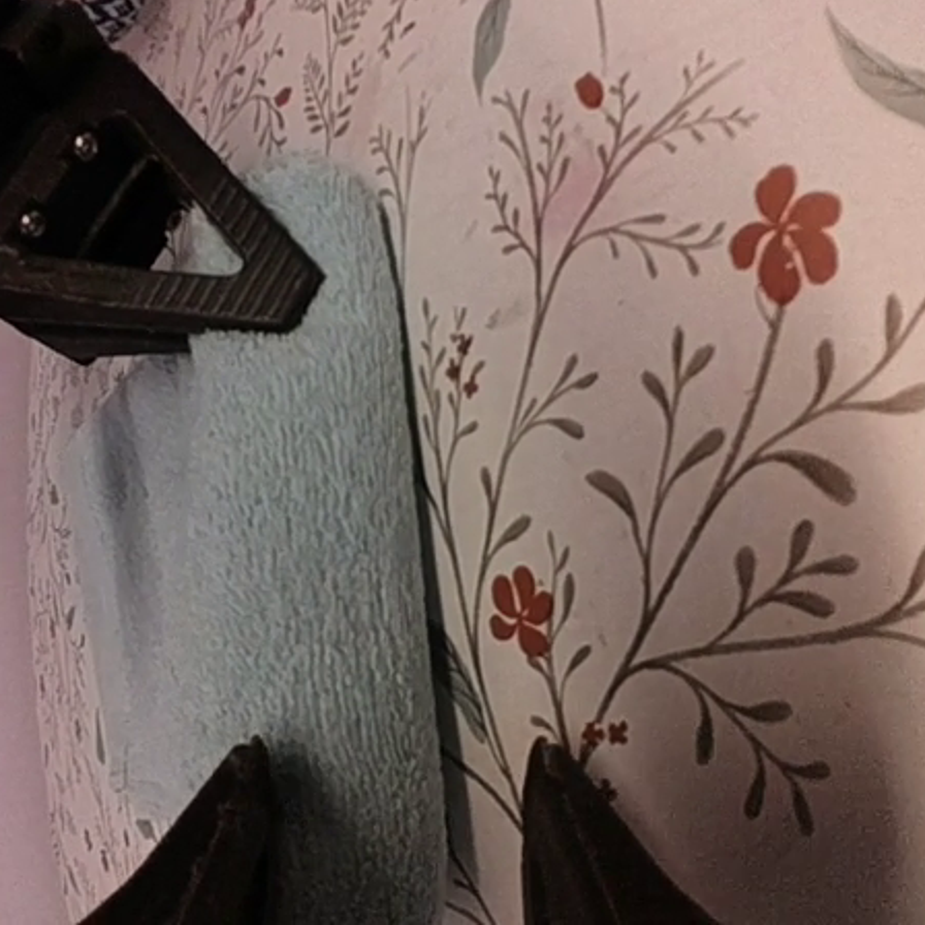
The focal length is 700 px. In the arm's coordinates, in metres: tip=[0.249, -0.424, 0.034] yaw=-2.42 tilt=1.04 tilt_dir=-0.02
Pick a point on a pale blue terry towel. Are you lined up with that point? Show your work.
Pale blue terry towel: at (248, 527)
Spot straight below the gripper: (528, 739)
Error right in the image ≈ -0.035 m
Error up in the image ≈ 0.037 m
Image right, in the arm's axes = (cos(yaw), sin(yaw)) = (cos(-2.42), sin(-2.42)) = (-0.751, -0.661)
Image up, in the arm's axes = (-sin(yaw), cos(yaw)) = (0.661, -0.751)
Move = error right × image right + error up × image up = -0.035 × (-0.751, -0.661) + 0.037 × (0.661, -0.751) = (0.051, -0.005) m
Target = tip + move = (0.249, -0.424) + (0.051, -0.005) = (0.300, -0.429) m
Distance to move = √(0.051² + (-0.005)²) = 0.051 m
Lined up (within 0.02 m)? 0.051 ≥ 0.02, so no
